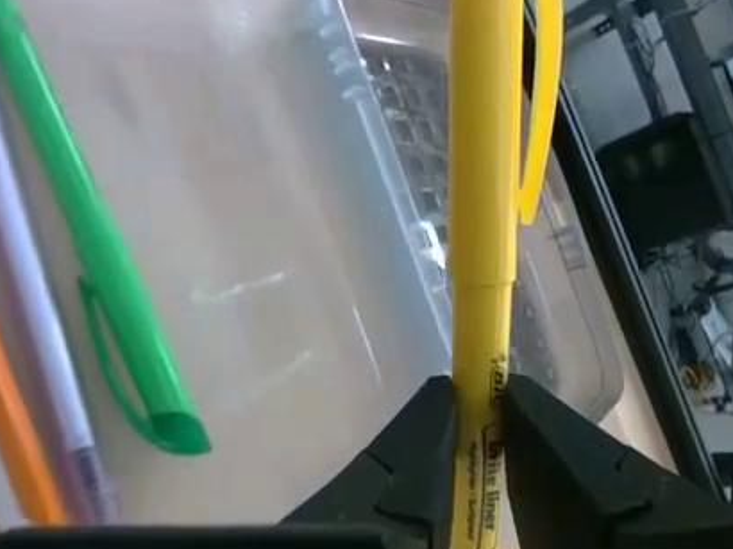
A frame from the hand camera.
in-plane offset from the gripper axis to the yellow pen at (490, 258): left 0.002 metres, up 0.031 metres
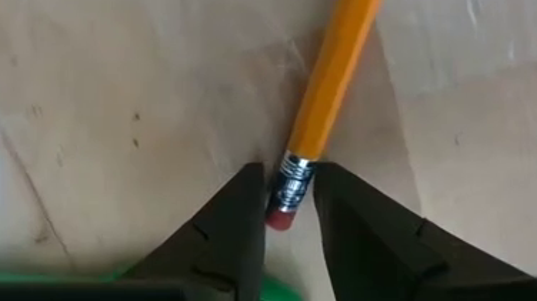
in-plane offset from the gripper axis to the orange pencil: right 0.009 metres, up 0.042 metres
